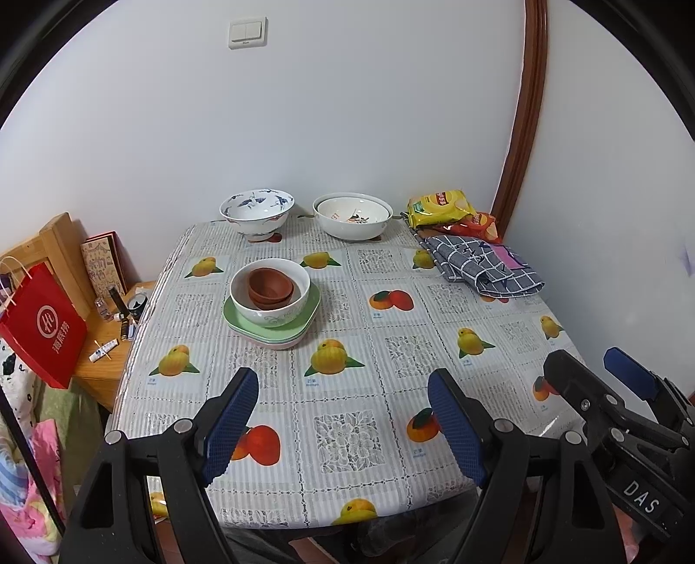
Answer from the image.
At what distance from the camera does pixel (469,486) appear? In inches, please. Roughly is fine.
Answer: 10 inches
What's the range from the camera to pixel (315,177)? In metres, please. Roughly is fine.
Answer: 0.66 metres
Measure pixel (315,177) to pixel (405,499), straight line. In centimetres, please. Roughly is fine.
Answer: 72 centimetres
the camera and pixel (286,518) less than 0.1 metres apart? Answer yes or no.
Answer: no
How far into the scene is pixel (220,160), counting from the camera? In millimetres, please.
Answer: 576 millimetres
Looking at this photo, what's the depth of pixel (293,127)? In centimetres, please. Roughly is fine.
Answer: 56 centimetres
